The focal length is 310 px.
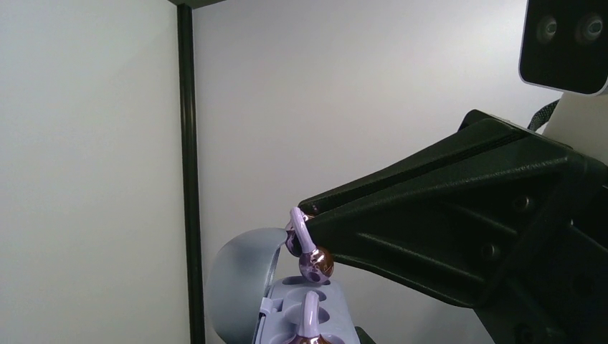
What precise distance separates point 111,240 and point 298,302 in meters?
0.70

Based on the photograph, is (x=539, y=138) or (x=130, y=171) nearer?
(x=539, y=138)

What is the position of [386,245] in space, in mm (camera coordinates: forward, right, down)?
(116, 30, 26)

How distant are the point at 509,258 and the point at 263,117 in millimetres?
729

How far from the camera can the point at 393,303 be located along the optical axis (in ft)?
2.22

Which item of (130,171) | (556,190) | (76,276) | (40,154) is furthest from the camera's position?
(130,171)

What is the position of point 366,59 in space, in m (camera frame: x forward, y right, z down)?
(0.696, 0.133, -0.258)

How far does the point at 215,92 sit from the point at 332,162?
381 millimetres

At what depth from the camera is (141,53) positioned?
736 mm

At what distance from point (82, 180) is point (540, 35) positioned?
2.355 ft

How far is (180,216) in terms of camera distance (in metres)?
0.85

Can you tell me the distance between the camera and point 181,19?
849 mm

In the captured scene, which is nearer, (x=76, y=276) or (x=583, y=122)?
(x=583, y=122)

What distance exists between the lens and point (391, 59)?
0.68m

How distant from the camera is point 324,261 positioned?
112 millimetres

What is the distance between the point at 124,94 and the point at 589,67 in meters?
0.78

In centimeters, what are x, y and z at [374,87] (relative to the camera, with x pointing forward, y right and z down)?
(69.0, 15.1, -19.2)

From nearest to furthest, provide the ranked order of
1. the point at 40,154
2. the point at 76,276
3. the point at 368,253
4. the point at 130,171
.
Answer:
the point at 368,253 → the point at 40,154 → the point at 76,276 → the point at 130,171

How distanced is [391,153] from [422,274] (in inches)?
22.89

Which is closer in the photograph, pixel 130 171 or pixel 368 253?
pixel 368 253

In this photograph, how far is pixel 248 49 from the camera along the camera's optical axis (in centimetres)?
80.4

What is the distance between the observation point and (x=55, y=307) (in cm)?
55.5

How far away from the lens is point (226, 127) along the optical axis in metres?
0.83
